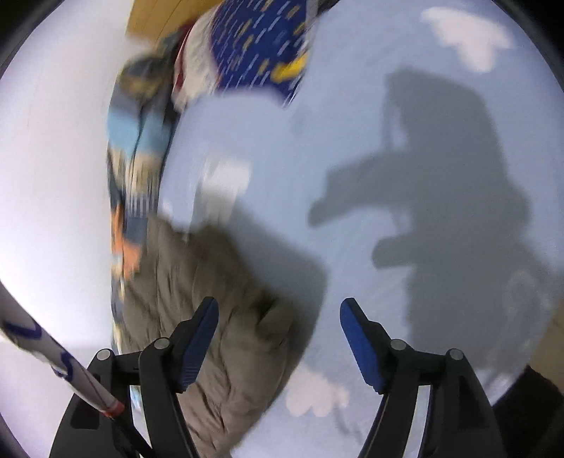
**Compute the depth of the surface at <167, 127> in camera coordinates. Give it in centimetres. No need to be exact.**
approximately 55cm

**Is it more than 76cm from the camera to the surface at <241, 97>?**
nope

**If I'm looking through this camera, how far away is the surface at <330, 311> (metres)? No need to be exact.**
approximately 0.18m

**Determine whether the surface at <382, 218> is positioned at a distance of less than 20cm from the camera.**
yep

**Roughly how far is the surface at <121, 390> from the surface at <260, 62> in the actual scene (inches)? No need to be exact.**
approximately 15in

